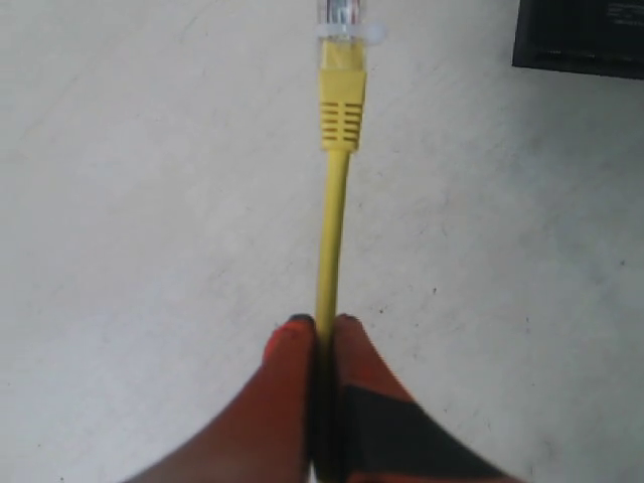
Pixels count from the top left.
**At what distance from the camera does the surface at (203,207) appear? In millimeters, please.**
231 mm

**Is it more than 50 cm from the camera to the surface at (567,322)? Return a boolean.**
false

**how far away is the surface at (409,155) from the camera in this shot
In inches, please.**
8.7 in

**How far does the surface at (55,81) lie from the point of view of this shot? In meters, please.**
0.246 m

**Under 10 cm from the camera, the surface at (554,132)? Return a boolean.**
false

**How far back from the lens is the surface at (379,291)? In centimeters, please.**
21.8 cm

